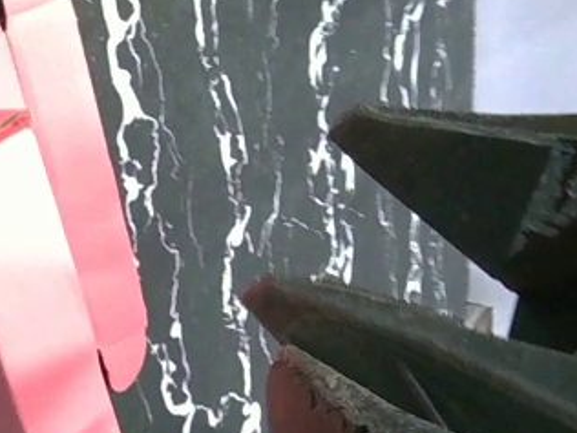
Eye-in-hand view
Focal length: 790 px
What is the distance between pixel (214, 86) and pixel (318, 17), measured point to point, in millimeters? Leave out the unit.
98
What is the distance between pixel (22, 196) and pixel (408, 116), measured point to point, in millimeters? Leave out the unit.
125
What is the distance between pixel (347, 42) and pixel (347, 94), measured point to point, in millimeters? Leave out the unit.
27
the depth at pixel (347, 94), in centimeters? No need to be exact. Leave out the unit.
45
